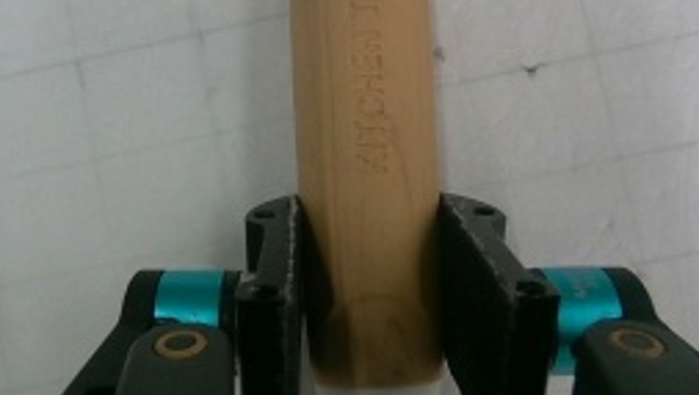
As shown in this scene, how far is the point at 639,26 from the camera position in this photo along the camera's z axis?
0.376ft

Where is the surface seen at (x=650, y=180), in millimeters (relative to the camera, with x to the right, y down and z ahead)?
(54, -3, 112)

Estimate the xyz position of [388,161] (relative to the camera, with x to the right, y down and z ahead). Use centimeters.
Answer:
(0.5, -0.5, 8.4)

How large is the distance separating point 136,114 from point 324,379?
0.201ft

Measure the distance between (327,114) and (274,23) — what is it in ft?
0.12

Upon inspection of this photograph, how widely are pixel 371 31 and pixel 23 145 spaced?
0.231ft

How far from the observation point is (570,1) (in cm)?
11.5

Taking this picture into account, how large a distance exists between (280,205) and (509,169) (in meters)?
0.04

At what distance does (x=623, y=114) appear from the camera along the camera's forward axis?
0.11m

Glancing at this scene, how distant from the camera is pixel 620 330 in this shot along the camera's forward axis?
69 millimetres

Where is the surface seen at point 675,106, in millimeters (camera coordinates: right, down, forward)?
(59, -16, 113)

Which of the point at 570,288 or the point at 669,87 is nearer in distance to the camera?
the point at 570,288

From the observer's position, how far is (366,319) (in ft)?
0.27

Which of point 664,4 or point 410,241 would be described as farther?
point 664,4

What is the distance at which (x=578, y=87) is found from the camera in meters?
0.11

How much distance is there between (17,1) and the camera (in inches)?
4.41

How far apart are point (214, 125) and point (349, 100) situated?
0.04 metres

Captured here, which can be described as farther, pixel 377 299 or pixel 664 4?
pixel 664 4

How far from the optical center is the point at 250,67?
0.11m

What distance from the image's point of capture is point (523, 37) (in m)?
0.11
